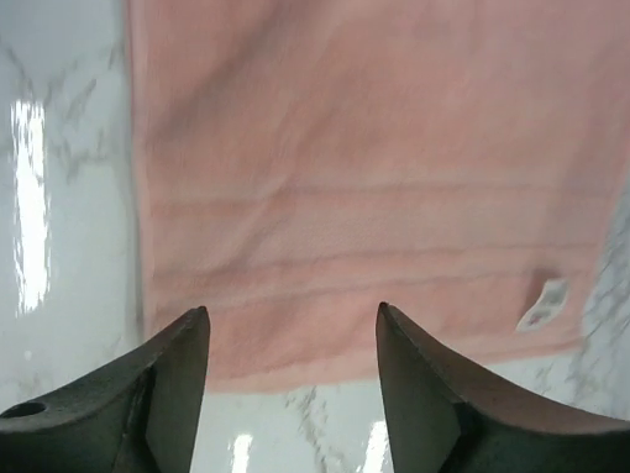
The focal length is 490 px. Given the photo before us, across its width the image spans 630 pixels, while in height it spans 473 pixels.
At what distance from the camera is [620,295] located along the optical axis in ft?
1.38

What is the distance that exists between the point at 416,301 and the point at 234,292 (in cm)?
13.3

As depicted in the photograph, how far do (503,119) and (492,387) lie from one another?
284 mm

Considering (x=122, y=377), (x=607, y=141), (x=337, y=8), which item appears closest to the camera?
(x=122, y=377)

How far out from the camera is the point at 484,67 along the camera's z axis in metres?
0.32

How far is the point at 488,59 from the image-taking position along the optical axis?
0.32 m

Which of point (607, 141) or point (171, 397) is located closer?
point (171, 397)

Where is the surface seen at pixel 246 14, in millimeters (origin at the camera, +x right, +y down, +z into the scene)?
(-37, -118, 260)

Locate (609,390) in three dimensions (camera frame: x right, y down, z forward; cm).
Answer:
(27.5, 14.4, 45.3)

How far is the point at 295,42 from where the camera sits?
0.894 feet

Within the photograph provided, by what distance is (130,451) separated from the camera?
78 mm

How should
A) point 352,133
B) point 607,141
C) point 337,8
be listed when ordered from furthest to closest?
1. point 607,141
2. point 352,133
3. point 337,8

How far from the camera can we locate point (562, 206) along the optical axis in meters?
0.37

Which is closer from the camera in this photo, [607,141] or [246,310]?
[246,310]

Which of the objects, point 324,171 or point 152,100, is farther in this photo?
point 324,171

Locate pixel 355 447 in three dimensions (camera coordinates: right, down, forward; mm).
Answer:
(31, 162, 364)

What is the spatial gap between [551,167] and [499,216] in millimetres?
53

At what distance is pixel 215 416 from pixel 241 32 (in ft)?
0.78

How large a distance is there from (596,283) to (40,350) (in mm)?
415

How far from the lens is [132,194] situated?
0.26 metres

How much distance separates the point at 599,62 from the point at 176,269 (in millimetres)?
321

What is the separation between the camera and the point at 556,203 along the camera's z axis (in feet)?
1.21

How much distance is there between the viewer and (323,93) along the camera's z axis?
0.28 m
